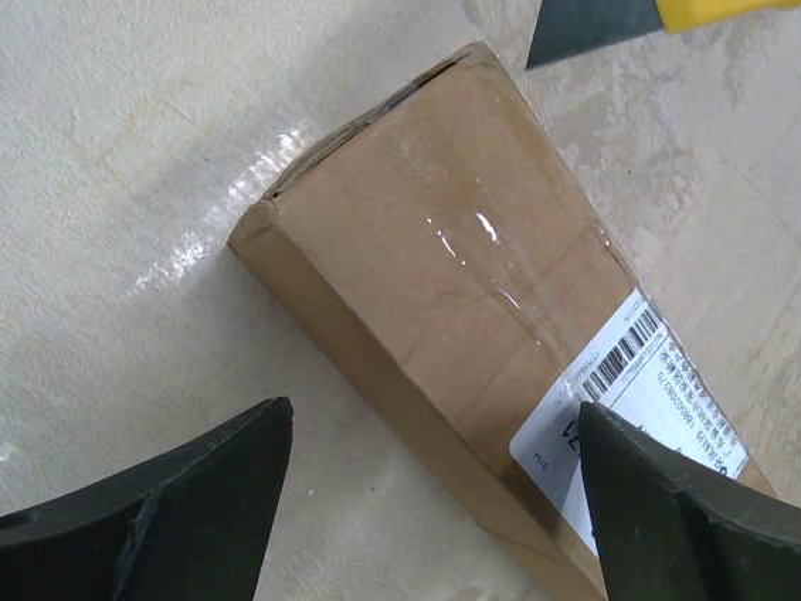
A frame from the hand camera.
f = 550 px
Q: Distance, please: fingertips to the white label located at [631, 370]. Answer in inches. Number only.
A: 2.3
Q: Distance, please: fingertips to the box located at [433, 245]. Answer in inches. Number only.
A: 1.8
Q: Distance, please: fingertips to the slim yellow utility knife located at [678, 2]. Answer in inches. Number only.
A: 4.4
